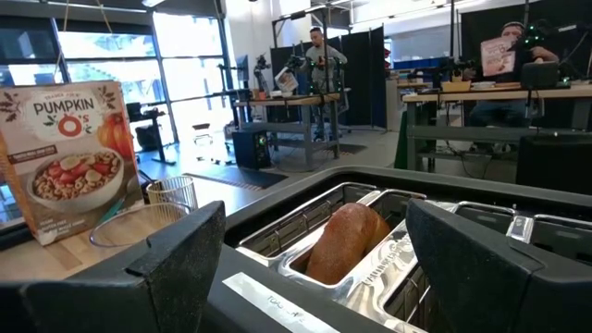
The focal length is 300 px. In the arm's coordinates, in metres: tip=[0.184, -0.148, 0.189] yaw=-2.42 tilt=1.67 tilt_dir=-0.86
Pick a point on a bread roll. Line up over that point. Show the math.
Bread roll: pixel (347, 242)
Where the gripper would land: below the image
Gap right in the image: about 0.018 m
Gap up in the image: about 0.068 m
Image right, in the arm's axes = (cos(yaw), sin(yaw)) = (cos(-2.42), sin(-2.42)) = (-0.751, -0.661)
Image up, in the arm's axes = (-sin(yaw), cos(yaw)) = (0.661, -0.751)
Move = gap right * image right + gap up * image up = 0.018 * (-0.751, -0.661) + 0.068 * (0.661, -0.751) = (0.031, -0.063) m
Goal = tip + move = (0.184, -0.148) + (0.031, -0.063) = (0.215, -0.211) m
Distance to move = sqrt(0.031^2 + (-0.063)^2) = 0.070 m
Lined up already (within 0.02 m)? 0.070 >= 0.02, so no
